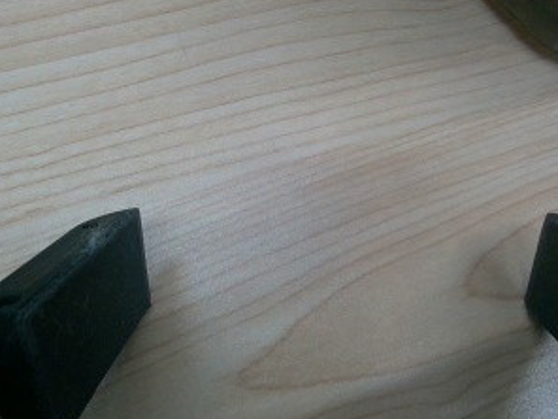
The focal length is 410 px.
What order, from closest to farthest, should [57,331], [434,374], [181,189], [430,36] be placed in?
[57,331] → [434,374] → [181,189] → [430,36]

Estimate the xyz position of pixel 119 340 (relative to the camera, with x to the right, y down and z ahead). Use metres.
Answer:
(-0.031, 0.025, 0.080)

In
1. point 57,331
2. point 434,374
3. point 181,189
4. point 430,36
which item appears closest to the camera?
point 57,331

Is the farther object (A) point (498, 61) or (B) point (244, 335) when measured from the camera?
(A) point (498, 61)

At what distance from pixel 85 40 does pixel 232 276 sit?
0.314 feet

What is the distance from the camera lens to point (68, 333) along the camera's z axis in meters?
0.067

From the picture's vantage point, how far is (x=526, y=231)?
0.102 meters

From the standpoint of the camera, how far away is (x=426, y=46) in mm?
131

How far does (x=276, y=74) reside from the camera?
128mm

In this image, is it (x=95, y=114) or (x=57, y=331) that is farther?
(x=95, y=114)

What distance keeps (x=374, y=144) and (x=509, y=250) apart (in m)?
0.045

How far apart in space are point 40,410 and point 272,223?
6.2cm

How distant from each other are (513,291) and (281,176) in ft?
0.214

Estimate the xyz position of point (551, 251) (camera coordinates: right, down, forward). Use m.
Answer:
(0.050, 0.008, 0.072)

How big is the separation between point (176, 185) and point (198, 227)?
0.047 feet

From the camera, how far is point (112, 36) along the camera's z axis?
138mm

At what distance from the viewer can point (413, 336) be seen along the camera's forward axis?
9.3cm

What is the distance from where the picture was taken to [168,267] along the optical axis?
103mm

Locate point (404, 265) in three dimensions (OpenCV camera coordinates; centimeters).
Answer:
(3.1, 1.4, 10.0)

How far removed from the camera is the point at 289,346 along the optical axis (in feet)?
0.305

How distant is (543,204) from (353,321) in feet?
0.200

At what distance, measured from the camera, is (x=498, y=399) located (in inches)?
3.38

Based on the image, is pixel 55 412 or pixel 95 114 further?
pixel 95 114
